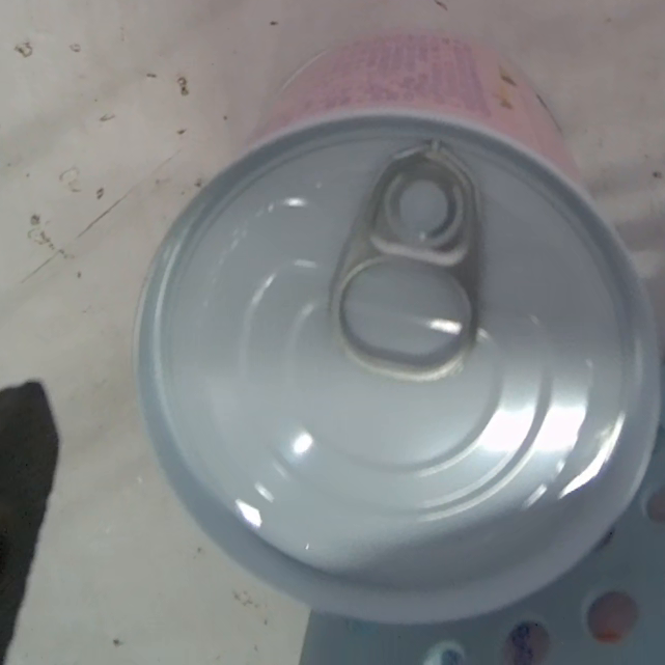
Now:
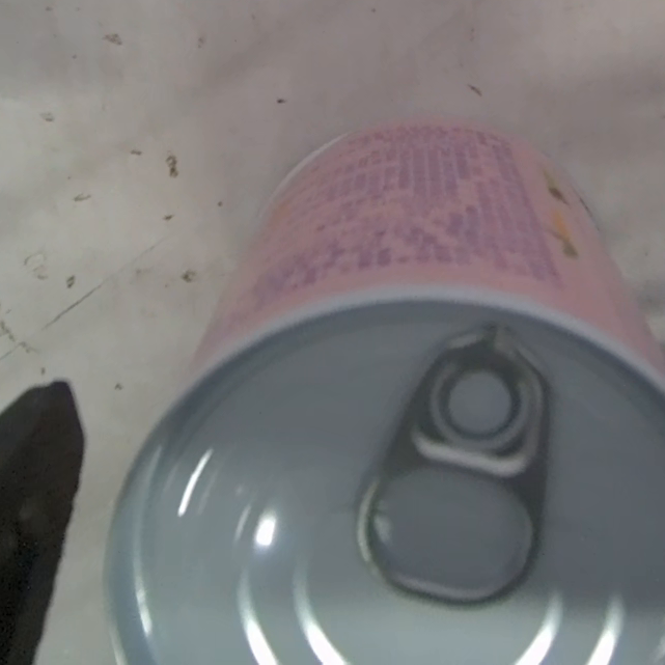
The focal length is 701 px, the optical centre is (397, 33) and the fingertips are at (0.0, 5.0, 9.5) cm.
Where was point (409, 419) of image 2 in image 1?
[367, 225]
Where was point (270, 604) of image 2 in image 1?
[266, 385]
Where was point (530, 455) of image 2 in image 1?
[466, 248]
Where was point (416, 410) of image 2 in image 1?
[372, 217]
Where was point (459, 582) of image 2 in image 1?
[417, 356]
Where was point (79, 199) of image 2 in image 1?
[104, 119]
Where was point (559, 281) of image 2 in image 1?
[488, 114]
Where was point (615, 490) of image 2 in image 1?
[537, 270]
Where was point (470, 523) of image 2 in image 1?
[422, 307]
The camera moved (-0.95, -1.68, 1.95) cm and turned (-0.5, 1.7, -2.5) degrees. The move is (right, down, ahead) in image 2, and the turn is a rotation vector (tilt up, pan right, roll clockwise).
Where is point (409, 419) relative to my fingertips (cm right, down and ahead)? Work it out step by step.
In image 1: (367, 225)
Lens distortion: small
Without the rotation = (367, 225) rotated by (0.5, -1.7, 2.5) degrees = (338, 217)
Parallax in y = 217 - 419 = -202 px
Pixels from centre = 217 - 33 = 184 px
Depth = (focal length * move down - pixels from centre * move ahead) / parallax = (701 * (-1.68) - 184 * 1.95) / (-202) = (-1177.68 - 358.8) / (-202) = -1536.48 / (-202) = 7.6 cm
Right of the camera ~ 0.1 cm
Down from the camera ~ 3.9 cm
Offset = (right, down, depth) - fingertips = (0.1, 3.9, 7.6) - (0.0, 5.0, 9.5) = (0.1, -1.1, -1.9) cm
Would closing now pinch that exact spot? no
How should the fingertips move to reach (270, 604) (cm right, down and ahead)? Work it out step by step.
In image 1: (266, 385)
Lens distortion: small
Without the rotation = (266, 385) rotated by (0.5, -1.7, 2.5) degrees = (230, 373)
Parallax in y = 373 - 604 = -231 px
Pixels from centre = 373 - 33 = 340 px
Depth = (focal length * move down - pixels from centre * move ahead) / parallax = (701 * (-1.68) - 340 * 1.95) / (-231) = (-1177.68 - 663) / (-231) = -1840.68 / (-231) = 8.0 cm
Right of the camera ~ -1.4 cm
Down from the camera ~ 6.1 cm
Offset = (right, down, depth) - fingertips = (-1.4, 6.1, 8.0) - (0.0, 5.0, 9.5) = (-1.4, 1.1, -1.5) cm
Would closing now pinch that exact spot? yes
